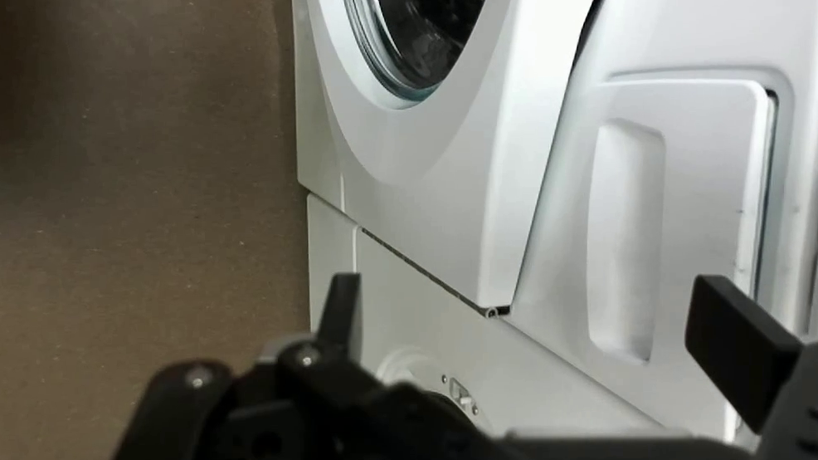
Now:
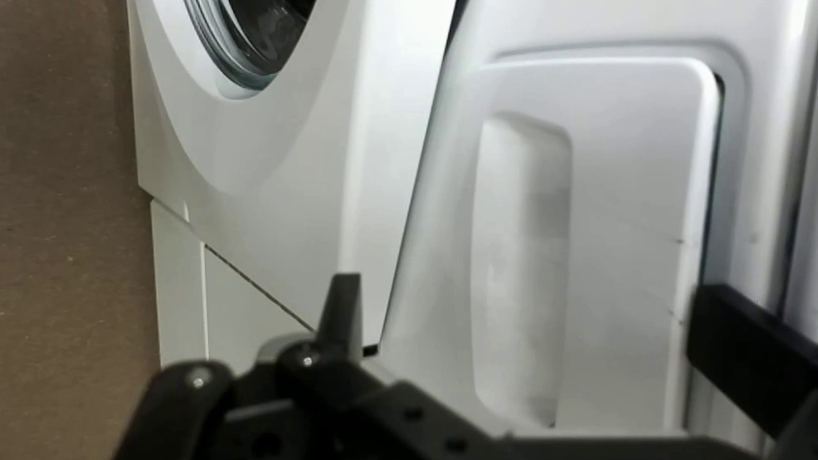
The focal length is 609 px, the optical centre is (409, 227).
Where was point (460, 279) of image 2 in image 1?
[579, 249]
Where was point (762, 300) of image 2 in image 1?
[806, 257]
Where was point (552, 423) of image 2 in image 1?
[646, 359]
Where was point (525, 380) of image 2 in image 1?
[629, 328]
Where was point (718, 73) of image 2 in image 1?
[772, 89]
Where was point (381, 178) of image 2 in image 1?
[517, 169]
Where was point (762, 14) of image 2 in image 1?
[804, 49]
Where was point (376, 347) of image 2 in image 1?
[508, 308]
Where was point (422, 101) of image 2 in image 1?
[551, 111]
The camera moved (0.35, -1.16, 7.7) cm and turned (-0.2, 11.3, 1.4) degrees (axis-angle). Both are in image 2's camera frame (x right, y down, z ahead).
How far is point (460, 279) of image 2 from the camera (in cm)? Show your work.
Match in image 1: (579, 249)
Lens distortion: small
With the camera's turn undone = (579, 249) rotated by (0.2, -11.3, -1.4) degrees = (455, 244)
Parallax in y = 244 - 279 = -35 px
Pixels from centre = 244 - 227 = 17 px
Depth = (focal length · move down - pixels from centre · move ahead) / parallax = (609 · (-1.16) - 17 · 7.7) / (-35) = (-706.44 - 130.9) / (-35) = -837.34 / (-35) = 23.9 cm
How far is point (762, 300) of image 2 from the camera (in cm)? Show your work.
Match in image 1: (806, 257)
Lens distortion: small
With the camera's turn undone = (806, 257) rotated by (0.2, -11.3, -1.4) degrees = (653, 245)
Parallax in x = 653 - 762 = -109 px
Pixels from centre = 653 - 409 = 244 px
Depth = (focal length · move right - pixels from centre · move ahead) / parallax = (609 · 0.35 - 244 · 7.7) / (-109) = (213.15 - 1878.8) / (-109) = -1665.65 / (-109) = 15.3 cm
